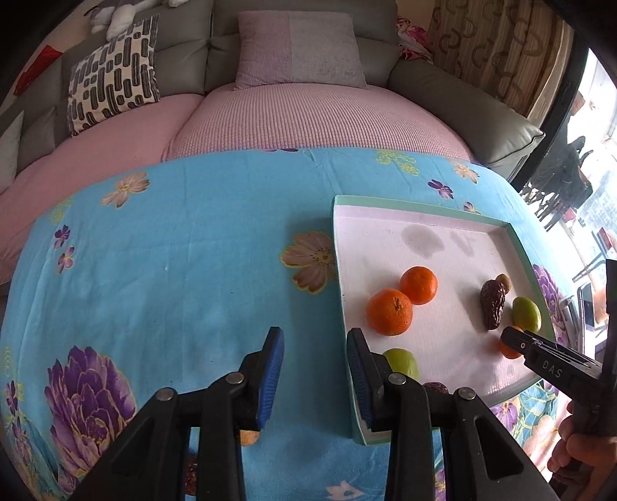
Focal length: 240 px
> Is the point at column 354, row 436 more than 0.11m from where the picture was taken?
Yes
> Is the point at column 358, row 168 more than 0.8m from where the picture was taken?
No
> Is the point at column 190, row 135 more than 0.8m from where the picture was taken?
No
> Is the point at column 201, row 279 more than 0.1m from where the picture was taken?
Yes
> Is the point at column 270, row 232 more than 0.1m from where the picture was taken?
Yes
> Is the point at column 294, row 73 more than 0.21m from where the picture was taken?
Yes
